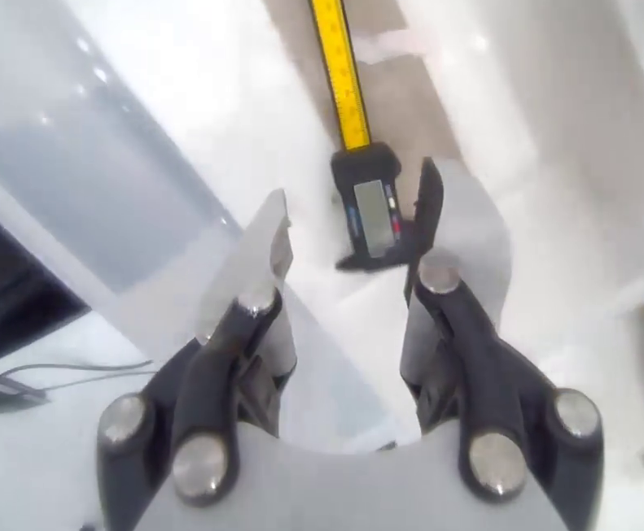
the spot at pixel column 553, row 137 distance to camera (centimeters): 20.4
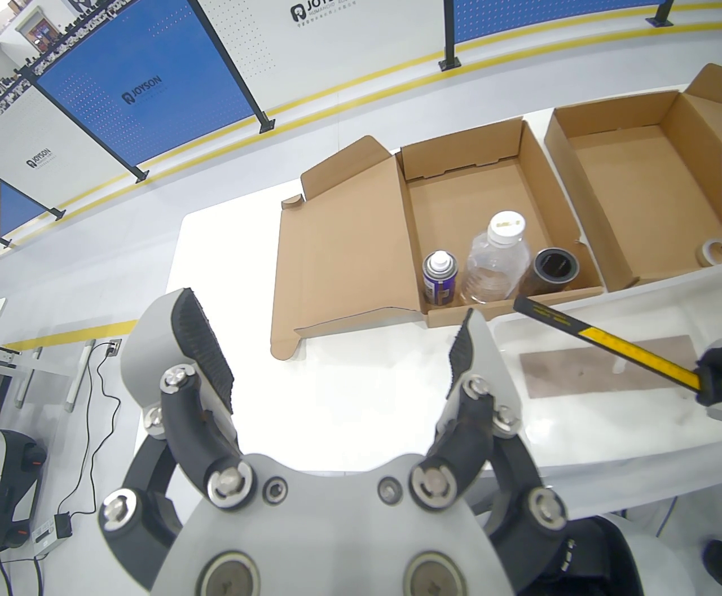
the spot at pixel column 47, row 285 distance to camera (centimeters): 235.7
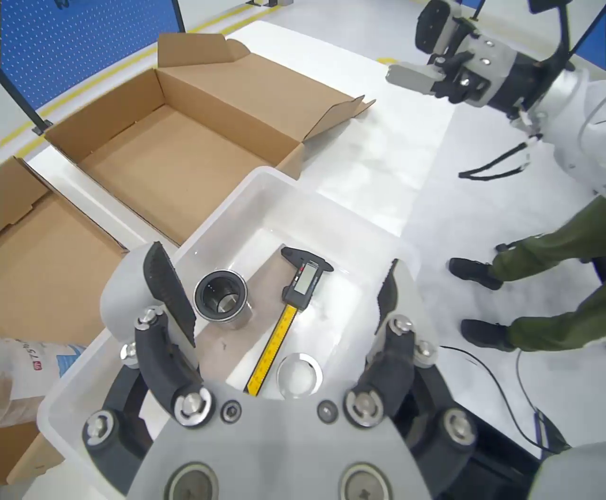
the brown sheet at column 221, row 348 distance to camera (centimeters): 25.9
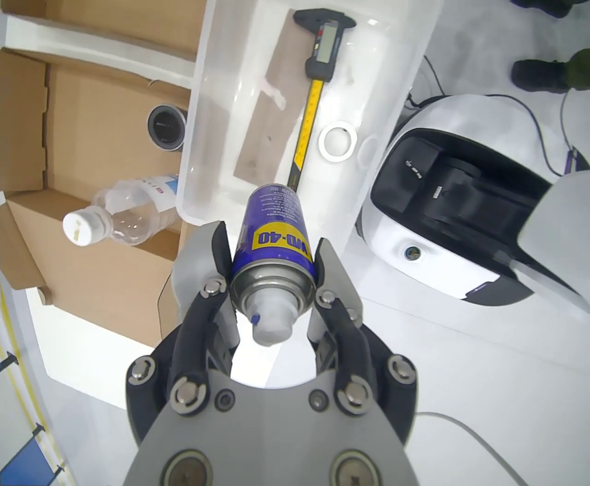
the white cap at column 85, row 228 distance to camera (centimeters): 17.4
